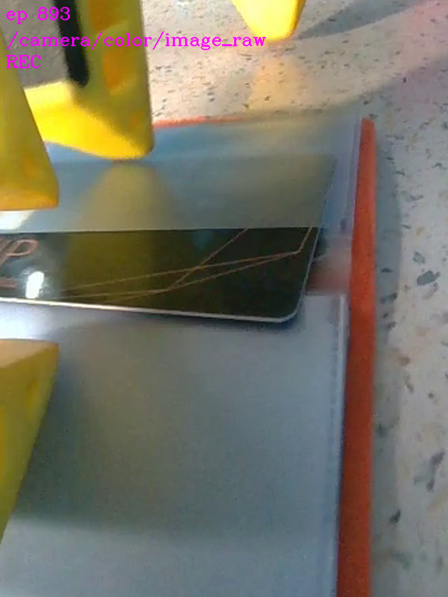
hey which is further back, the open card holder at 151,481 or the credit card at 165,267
the credit card

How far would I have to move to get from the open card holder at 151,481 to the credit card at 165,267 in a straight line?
0.05 m

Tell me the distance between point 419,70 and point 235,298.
0.12 m

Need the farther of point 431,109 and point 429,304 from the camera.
point 431,109

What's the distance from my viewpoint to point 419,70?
0.17 m

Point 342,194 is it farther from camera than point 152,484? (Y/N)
Y

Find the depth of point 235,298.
0.10 m

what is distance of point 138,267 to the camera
0.11 m

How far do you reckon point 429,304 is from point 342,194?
0.04 m

